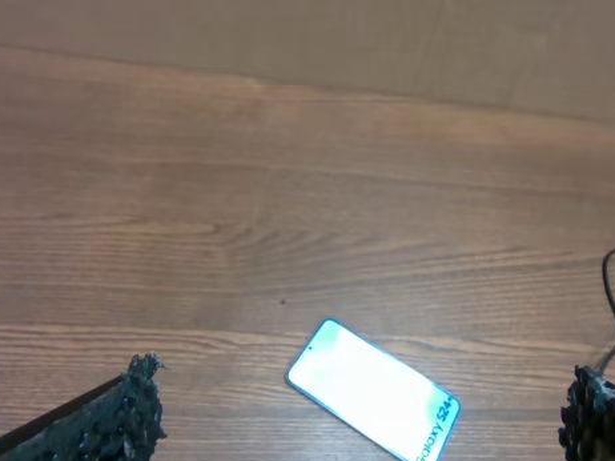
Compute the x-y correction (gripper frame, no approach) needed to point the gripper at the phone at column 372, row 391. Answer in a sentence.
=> The gripper should go 3 mm to the right and 234 mm down.
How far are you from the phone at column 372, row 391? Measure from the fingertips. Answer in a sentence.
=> The phone at column 372, row 391 sits 330 mm from the gripper's fingertips.
